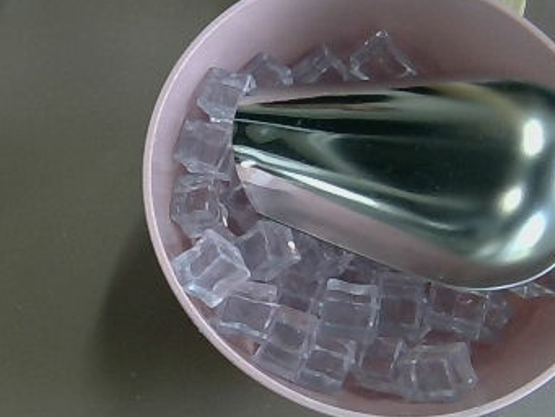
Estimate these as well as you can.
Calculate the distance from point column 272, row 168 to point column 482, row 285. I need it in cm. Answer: 9.8
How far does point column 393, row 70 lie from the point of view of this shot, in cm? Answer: 37.8
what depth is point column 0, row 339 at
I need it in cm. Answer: 36.1
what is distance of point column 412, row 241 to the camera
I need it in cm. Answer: 31.2
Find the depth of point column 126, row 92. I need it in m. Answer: 0.416
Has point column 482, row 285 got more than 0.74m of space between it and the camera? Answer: No
